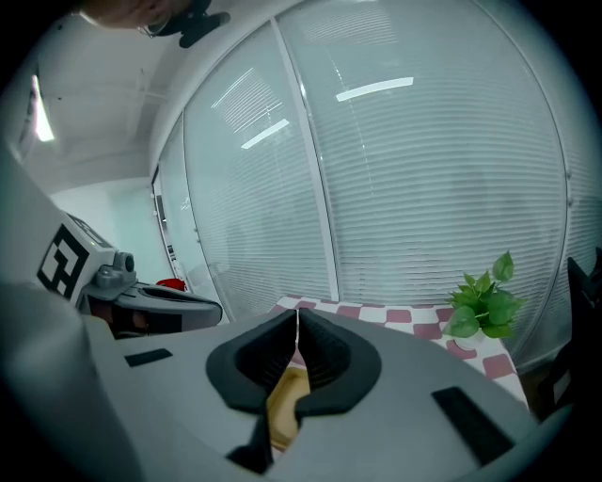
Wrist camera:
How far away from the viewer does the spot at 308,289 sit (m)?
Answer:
0.626
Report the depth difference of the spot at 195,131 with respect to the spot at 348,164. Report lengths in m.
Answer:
0.389
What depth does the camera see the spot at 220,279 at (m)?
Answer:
1.035
